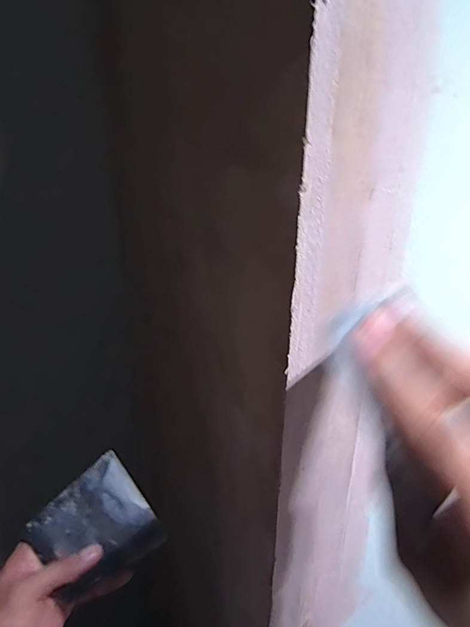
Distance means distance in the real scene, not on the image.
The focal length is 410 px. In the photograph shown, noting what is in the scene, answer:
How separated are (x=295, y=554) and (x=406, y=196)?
0.955 ft

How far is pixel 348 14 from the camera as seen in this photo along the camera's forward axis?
0.208 meters

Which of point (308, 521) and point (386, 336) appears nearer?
point (386, 336)

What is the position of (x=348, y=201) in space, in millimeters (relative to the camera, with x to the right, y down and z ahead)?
(68, -67, 245)

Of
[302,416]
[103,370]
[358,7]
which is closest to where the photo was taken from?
[358,7]

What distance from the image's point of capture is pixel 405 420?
159 millimetres

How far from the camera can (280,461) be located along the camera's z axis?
0.978ft

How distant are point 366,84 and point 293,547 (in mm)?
336

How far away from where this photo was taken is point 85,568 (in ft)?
1.160

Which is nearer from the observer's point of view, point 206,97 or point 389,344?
point 389,344

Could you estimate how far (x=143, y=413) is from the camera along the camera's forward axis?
0.935 meters

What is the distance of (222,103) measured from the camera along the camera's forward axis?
795mm

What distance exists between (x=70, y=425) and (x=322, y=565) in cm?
70.5

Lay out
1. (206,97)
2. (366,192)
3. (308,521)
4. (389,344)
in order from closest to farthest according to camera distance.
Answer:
(389,344)
(366,192)
(308,521)
(206,97)

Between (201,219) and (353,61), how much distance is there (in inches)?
27.96

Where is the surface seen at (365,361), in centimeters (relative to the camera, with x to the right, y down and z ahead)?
(5.3, 2.0, 16.6)

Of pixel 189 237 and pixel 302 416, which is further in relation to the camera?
pixel 189 237

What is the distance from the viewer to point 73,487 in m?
0.374

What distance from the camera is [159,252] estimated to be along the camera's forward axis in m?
0.935

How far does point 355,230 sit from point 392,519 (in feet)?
0.530

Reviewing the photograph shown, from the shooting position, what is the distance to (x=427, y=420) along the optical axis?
15.7 cm

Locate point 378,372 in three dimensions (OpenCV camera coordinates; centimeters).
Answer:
(5.8, 2.4, 16.5)

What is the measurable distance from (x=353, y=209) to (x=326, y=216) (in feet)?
0.064
